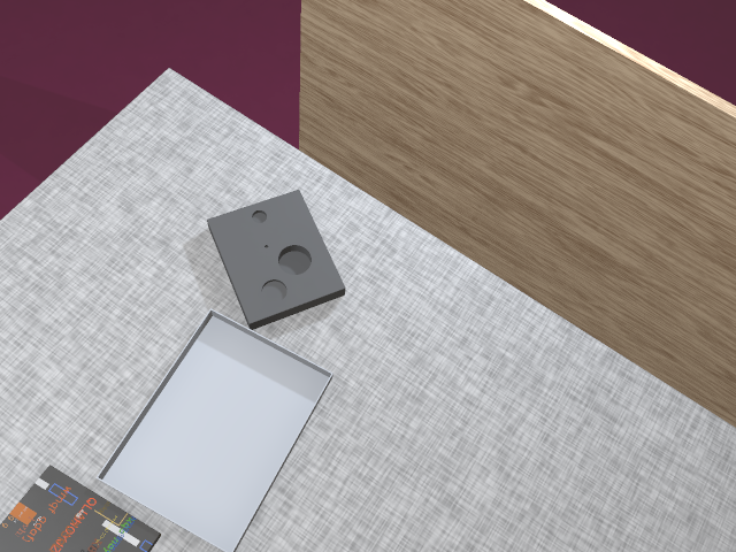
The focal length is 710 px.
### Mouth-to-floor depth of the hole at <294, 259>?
about 1.8 centimeters

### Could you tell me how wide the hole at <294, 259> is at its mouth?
about 4.3 centimeters

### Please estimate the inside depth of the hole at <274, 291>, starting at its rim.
about 0.5 centimeters

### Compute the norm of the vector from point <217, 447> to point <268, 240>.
about 26.9 centimeters

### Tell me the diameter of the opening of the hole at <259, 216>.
about 2.0 centimeters

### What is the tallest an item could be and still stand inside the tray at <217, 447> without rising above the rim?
about 1.9 centimeters

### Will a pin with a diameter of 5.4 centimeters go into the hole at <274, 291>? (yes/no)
no

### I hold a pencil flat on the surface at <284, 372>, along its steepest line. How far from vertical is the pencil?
about 90°

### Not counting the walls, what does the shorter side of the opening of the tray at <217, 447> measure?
about 17.0 centimeters

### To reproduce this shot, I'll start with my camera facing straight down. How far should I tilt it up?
about 26°

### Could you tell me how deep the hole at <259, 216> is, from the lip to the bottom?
about 0.7 centimeters

